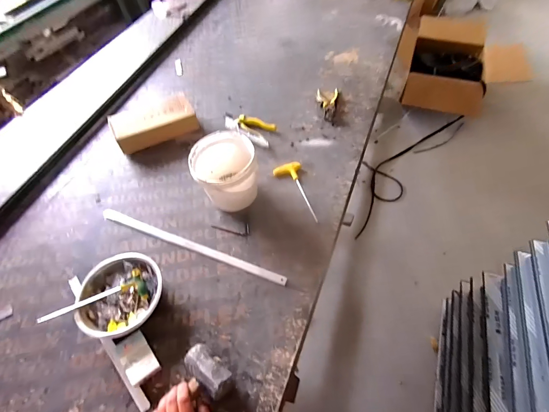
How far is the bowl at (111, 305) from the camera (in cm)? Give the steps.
Endpoints: (76, 295), (161, 295)
True size ≈ 19.1 cm
Apparent size = 161 - 76 = 85 px
Focal length ≈ 300 px
Depth = focal length * true size / apparent size = 300 * 19.1 / 85 = 67.4 cm
